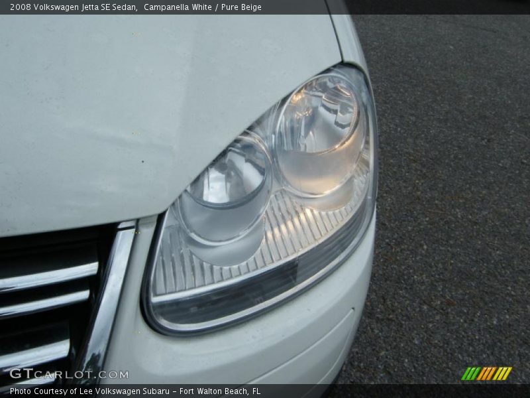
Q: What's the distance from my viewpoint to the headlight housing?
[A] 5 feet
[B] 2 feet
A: [A]
